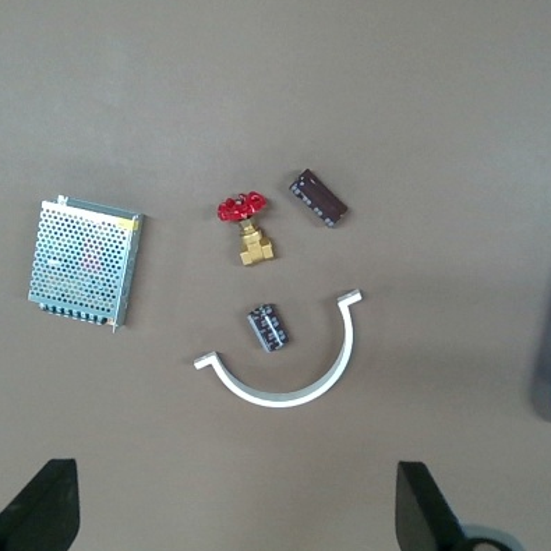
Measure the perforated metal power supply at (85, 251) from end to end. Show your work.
True size ≈ 12.4 cm
Edge pixels: (73, 316), (94, 204)
Apparent size = sqrt((94 - 73)^2 + (316 - 204)^2) = 114 px
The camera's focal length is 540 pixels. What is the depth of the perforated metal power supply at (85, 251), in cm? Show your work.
Depth = focal length * true size / apparent size = 540 * 12.4 / 114 = 58.7 cm
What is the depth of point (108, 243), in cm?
57.0
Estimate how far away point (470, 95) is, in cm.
56.6
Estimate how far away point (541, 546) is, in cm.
64.3
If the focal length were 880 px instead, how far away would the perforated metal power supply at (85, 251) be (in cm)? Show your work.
Depth = focal length * true size / apparent size = 880 * 12.4 / 114 = 95.7 cm
